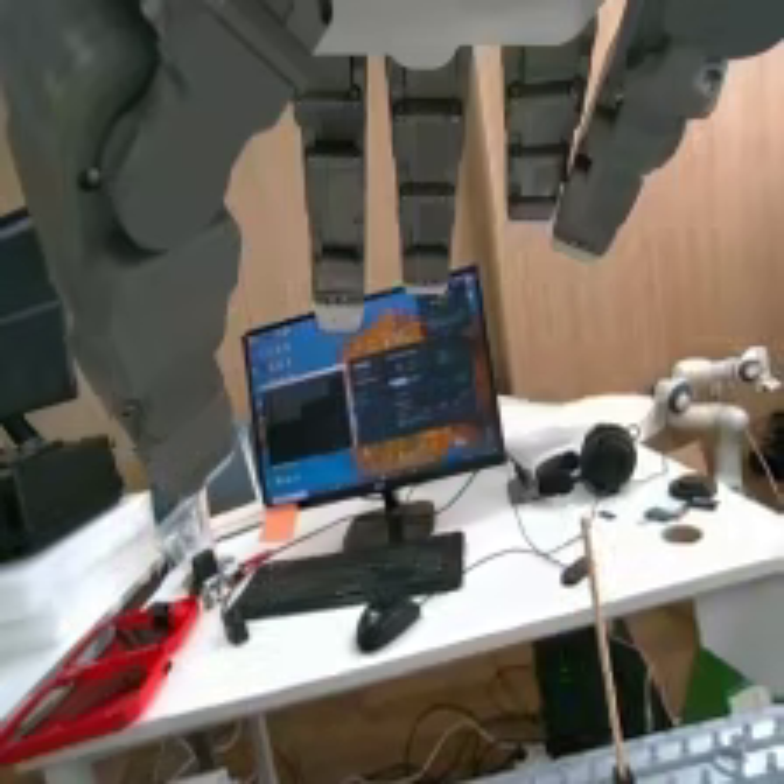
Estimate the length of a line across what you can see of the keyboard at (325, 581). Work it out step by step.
Physical size ≈ 43.9 cm
Edges: (238, 595), (459, 561)
Size in the image = √((459 - 238)² + (595 - 561)²) = 224 px
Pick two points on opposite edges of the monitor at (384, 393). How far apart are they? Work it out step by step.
Physical size ≈ 54.2 cm
Edges: (253, 413), (492, 377)
Size in the image = √((492 - 253)² + (413 - 377)²) = 242 px
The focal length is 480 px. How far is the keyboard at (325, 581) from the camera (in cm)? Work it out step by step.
Distance = focal length · physical size / size in the image = 480 · 43.9 / 224 = 94.1 cm
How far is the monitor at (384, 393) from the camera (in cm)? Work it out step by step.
Distance = focal length · physical size / size in the image = 480 · 54.2 / 242 = 107.5 cm
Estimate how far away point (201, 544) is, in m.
1.174
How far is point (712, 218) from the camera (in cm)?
251.9
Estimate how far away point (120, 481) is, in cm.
125.6
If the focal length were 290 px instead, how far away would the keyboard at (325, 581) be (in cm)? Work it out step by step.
Distance = focal length · physical size / size in the image = 290 · 43.9 / 224 = 56.8 cm
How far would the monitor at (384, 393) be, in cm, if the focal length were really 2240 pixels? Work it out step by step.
Distance = focal length · physical size / size in the image = 2240 · 54.2 / 242 = 501.7 cm
